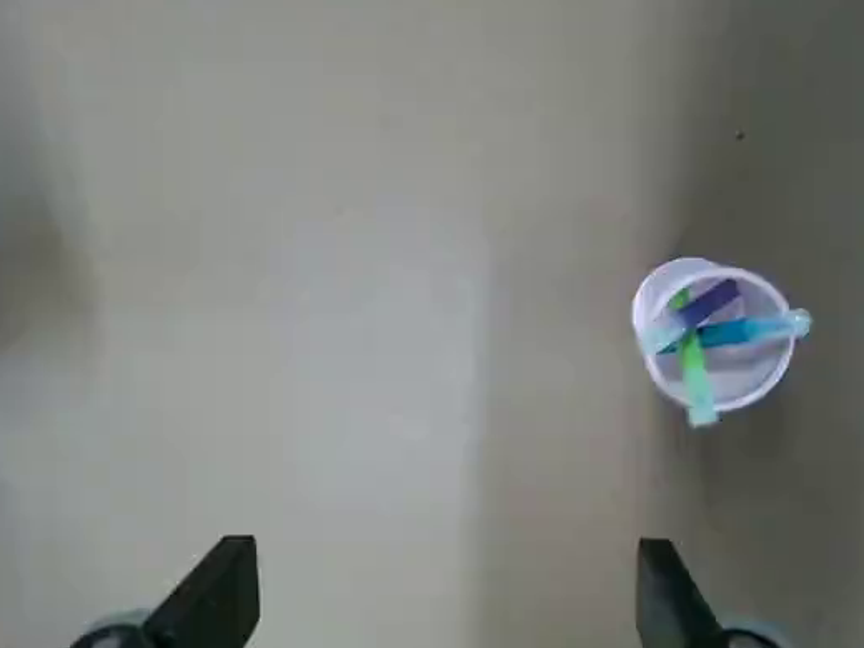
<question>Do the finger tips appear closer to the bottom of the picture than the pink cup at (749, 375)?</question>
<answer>Yes.</answer>
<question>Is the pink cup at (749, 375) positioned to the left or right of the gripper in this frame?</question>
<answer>Right.</answer>
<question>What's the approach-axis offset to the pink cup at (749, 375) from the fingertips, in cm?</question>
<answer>26.6 cm.</answer>
